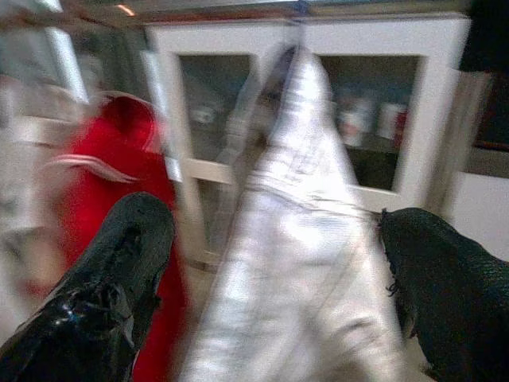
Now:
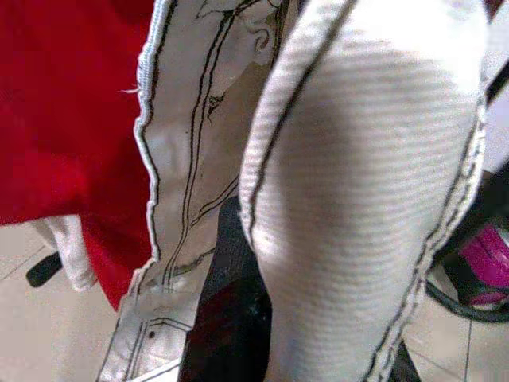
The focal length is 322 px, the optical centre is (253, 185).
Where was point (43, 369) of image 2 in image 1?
out of view
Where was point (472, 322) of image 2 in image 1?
out of view
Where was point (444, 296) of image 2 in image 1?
out of view
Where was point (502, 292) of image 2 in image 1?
out of view
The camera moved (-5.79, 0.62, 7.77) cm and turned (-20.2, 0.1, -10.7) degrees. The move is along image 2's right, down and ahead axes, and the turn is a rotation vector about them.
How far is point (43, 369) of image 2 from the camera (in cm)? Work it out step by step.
In image 1: out of view, so can't triangulate
Depth: about 67.4 cm
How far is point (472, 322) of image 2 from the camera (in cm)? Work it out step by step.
In image 1: out of view, so can't triangulate
Depth: about 85.2 cm
